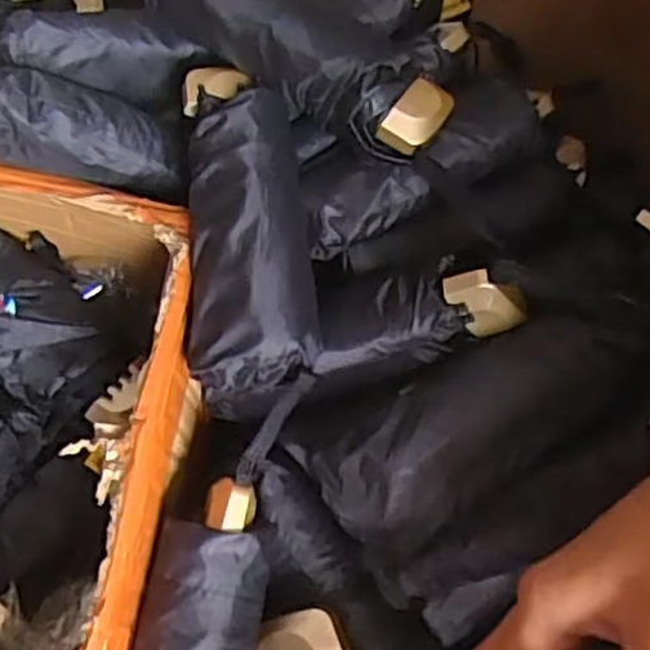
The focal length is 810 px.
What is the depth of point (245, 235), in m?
0.388
